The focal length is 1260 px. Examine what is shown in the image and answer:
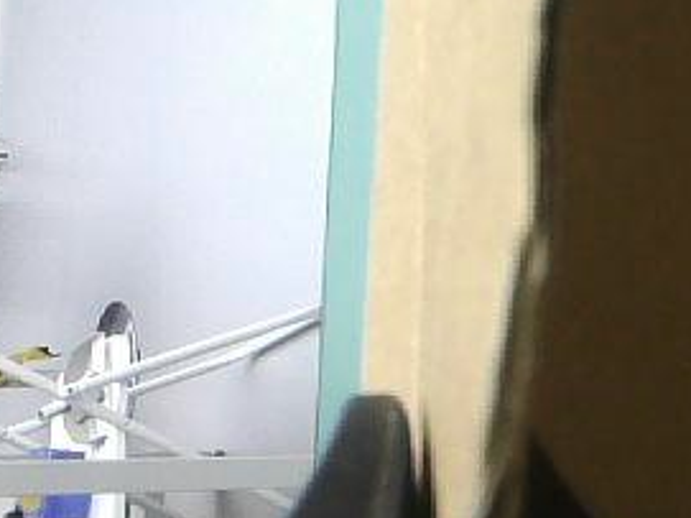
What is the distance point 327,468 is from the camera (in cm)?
10.3

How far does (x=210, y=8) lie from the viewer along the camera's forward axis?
8.450 feet

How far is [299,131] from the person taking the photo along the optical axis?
217.4 cm

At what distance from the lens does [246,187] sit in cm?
233.7

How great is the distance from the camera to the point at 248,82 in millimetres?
2381

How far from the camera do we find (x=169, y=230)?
8.691ft

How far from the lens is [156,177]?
2.738 m

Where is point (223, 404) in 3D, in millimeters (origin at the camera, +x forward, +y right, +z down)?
(2324, -219, 260)

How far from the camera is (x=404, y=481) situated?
0.327 ft

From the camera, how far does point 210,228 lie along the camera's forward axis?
8.098 ft
